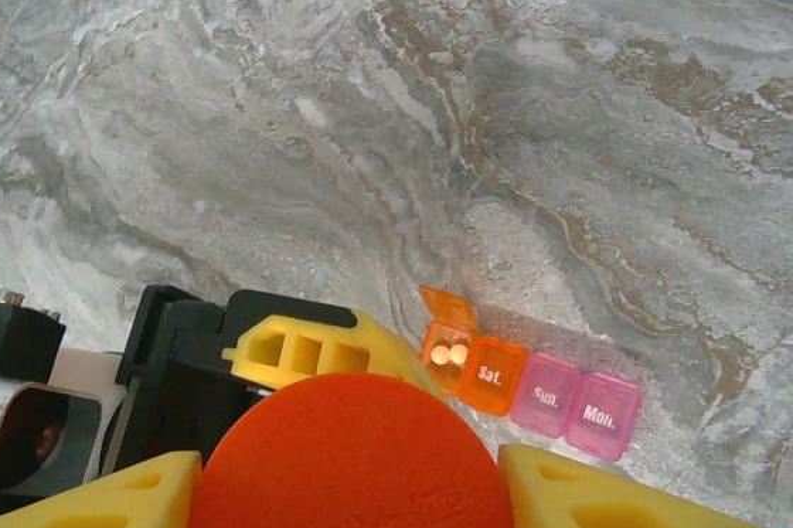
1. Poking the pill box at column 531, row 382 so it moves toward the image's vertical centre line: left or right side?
Right
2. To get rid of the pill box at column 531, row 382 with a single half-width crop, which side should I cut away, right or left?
Right
